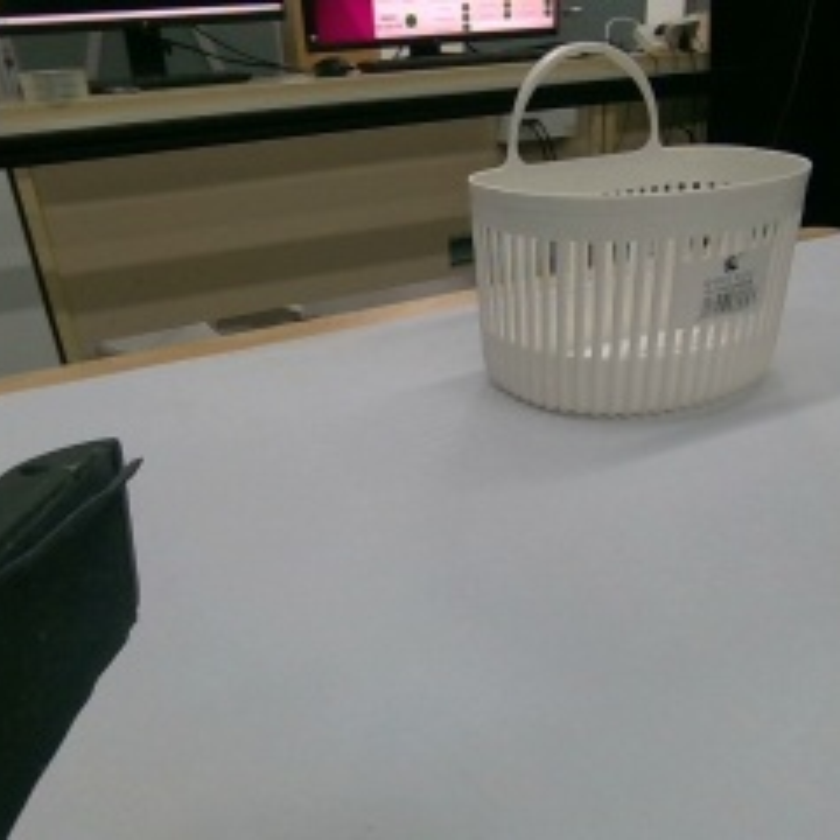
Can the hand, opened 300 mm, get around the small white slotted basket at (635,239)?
Yep.

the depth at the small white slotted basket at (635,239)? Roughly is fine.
~0.30 m.

